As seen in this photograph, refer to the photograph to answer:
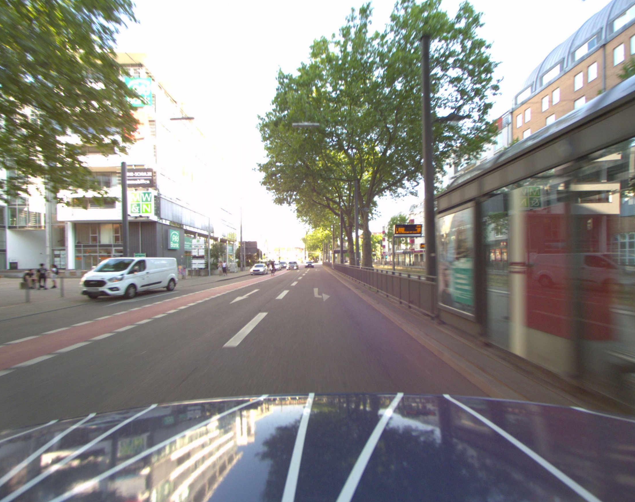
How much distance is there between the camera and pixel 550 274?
10.1 ft

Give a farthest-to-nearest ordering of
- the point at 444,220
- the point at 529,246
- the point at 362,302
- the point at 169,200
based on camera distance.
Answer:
the point at 169,200 → the point at 362,302 → the point at 444,220 → the point at 529,246

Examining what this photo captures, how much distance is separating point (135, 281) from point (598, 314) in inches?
594

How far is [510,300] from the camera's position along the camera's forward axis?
3.28 meters

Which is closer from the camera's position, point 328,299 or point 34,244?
point 328,299

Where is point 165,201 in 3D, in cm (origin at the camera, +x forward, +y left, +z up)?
(3336, 1951, 627)

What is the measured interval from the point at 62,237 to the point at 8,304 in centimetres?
3396

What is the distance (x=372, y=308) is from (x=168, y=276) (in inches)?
487

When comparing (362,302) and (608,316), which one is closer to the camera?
(608,316)

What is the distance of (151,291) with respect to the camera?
13557mm

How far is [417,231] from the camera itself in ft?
52.1

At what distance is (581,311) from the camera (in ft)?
8.40

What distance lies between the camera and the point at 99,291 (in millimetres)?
10957

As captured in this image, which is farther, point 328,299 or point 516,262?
point 328,299

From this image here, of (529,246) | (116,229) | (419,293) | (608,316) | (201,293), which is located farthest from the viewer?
(116,229)

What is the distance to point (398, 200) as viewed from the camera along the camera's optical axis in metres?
35.6

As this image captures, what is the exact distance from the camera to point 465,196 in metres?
4.34

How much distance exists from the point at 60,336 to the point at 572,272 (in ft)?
32.2

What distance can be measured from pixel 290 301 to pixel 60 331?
6957 mm

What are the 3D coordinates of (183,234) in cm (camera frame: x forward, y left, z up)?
(3858, 2001, 236)

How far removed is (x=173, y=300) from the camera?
39.0 ft

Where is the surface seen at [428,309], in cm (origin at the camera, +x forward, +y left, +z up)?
(590, -248, -133)

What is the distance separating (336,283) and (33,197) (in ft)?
53.3
